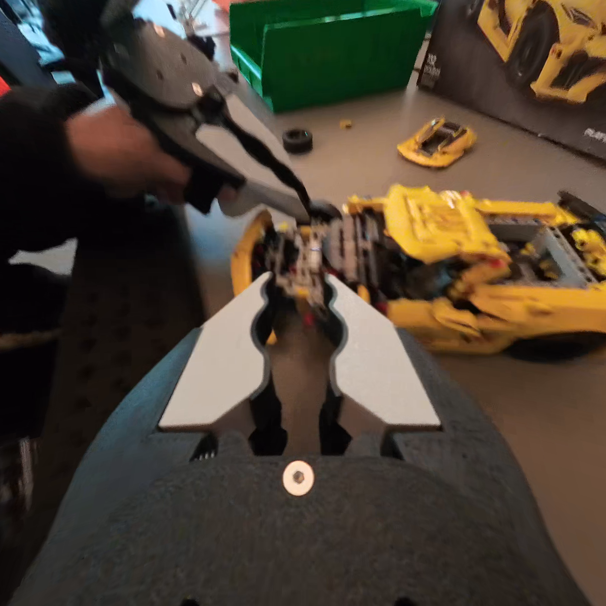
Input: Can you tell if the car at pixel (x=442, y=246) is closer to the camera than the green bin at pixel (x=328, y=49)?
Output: yes
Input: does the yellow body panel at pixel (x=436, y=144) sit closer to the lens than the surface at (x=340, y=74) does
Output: yes
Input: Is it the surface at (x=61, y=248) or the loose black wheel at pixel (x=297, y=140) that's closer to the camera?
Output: That would be the surface at (x=61, y=248).
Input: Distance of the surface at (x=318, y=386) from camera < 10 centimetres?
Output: no
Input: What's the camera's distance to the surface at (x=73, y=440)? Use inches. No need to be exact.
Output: 6 inches or so.
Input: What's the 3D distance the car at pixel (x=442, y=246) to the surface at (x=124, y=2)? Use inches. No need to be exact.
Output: Around 9 inches, point to point.
